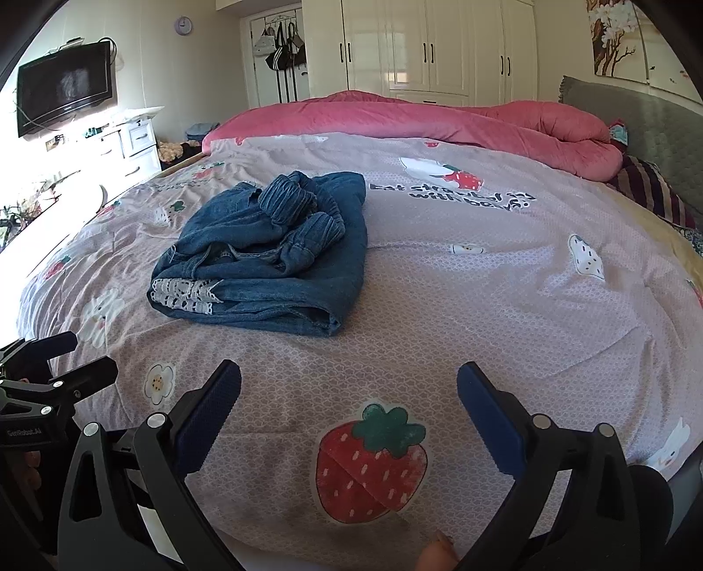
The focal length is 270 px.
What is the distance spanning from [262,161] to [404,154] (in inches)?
12.49

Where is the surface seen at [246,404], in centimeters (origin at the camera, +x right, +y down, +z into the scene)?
(-5.9, 6.6, 13.7)

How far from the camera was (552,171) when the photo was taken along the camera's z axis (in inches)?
18.45

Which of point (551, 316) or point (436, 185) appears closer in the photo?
point (551, 316)

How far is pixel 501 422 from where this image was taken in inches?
2.66

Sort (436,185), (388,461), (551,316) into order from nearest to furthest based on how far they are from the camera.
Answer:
(388,461), (551,316), (436,185)

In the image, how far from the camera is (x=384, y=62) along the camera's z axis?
6.211 feet

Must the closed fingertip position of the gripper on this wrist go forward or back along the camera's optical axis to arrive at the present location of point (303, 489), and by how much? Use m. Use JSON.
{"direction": "back", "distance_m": 0.019}

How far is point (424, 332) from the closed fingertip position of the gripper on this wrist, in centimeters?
6.1

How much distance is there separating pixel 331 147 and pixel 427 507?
0.671 m

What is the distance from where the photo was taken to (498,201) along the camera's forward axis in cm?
32.9

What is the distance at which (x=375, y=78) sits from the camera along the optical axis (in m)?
2.030

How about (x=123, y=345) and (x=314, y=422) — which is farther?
(x=123, y=345)

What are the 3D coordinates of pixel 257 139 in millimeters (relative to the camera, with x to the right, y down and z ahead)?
(-286, -468, 713)

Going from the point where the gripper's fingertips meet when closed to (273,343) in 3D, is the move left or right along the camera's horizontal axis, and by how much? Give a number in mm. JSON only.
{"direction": "left", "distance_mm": 50}

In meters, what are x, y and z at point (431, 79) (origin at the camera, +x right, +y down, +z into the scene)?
(0.797, -2.035, 1.931)

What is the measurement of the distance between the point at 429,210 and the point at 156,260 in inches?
13.46

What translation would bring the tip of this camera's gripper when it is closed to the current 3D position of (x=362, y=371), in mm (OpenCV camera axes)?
(7, 10, 18)

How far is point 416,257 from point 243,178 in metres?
0.396

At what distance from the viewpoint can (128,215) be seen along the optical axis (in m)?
0.378

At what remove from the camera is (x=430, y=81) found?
1.947 m

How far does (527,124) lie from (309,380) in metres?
1.166

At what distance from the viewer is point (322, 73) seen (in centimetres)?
203.7

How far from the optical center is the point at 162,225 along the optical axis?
352 mm

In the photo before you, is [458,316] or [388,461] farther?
[458,316]

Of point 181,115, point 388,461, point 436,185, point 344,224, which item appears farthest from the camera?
point 181,115

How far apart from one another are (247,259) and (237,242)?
0.054 ft
